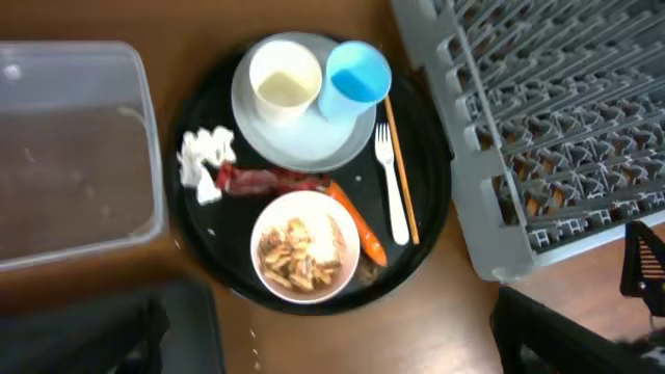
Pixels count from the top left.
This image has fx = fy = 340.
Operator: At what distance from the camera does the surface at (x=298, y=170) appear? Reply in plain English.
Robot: 0.412 metres, roughly.
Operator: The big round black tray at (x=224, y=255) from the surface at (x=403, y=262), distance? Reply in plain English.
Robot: 0.222 metres
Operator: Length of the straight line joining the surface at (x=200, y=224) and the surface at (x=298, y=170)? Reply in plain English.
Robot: Estimated: 0.129 metres.
